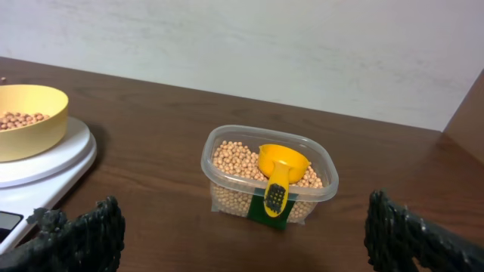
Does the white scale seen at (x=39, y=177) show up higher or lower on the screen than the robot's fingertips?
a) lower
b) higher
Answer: b) higher
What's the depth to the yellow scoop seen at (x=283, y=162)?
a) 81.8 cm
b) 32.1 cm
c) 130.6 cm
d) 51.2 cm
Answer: b) 32.1 cm
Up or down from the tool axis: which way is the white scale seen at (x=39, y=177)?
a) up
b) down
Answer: b) down
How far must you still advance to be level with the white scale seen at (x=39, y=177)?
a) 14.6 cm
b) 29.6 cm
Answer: a) 14.6 cm
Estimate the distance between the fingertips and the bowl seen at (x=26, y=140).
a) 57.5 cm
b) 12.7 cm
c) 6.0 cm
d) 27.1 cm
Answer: d) 27.1 cm
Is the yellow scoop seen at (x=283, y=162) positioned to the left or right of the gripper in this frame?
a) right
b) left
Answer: a) right
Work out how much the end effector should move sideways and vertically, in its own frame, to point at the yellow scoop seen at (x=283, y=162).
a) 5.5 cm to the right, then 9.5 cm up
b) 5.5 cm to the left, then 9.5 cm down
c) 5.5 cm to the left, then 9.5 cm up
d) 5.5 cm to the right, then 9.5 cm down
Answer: d) 5.5 cm to the right, then 9.5 cm down
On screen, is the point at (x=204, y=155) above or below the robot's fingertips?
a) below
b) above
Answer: b) above
